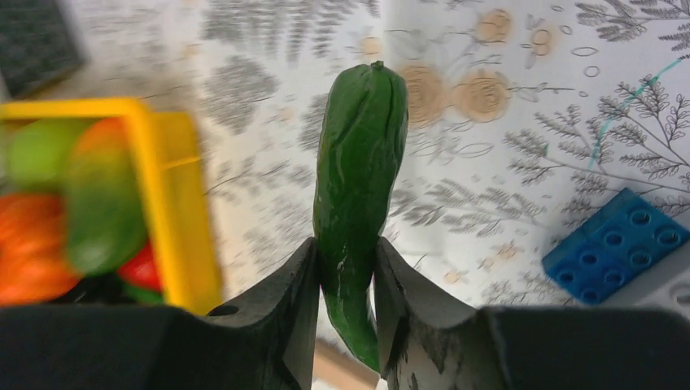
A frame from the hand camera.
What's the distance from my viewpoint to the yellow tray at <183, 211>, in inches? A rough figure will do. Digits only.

11

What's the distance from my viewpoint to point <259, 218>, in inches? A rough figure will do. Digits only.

12

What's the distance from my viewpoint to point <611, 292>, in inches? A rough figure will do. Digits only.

8

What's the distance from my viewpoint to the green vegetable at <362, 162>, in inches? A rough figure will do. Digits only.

4

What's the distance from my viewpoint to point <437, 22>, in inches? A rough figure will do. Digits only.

8

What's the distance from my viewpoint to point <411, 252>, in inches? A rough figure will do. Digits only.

10

